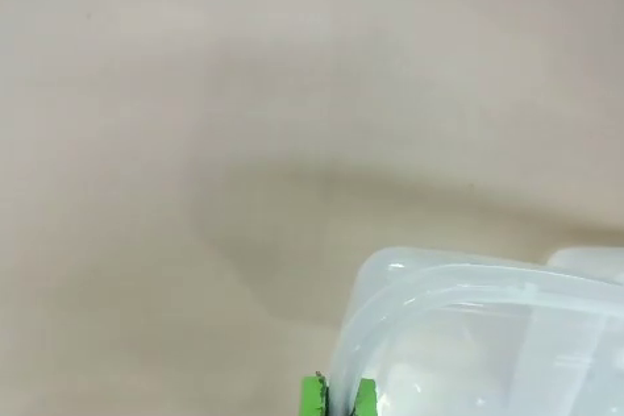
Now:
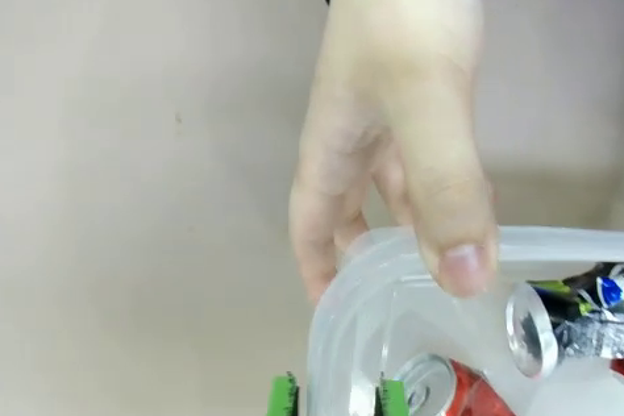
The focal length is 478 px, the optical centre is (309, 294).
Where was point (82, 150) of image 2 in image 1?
out of view
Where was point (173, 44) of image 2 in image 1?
out of view
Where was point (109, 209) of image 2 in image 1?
out of view
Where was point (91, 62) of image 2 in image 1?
out of view
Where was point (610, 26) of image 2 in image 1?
out of view
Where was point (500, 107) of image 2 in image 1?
out of view
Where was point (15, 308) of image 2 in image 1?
out of view
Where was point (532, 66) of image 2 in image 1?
out of view
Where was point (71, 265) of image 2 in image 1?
out of view
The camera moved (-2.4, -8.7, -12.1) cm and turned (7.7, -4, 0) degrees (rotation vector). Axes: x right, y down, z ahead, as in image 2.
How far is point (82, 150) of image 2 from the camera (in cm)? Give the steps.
Same point in image 1: out of view, so can't triangulate
Estimated depth ~ 36.7 cm
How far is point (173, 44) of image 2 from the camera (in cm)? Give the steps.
Same point in image 1: out of view, so can't triangulate
Estimated depth ~ 34.3 cm
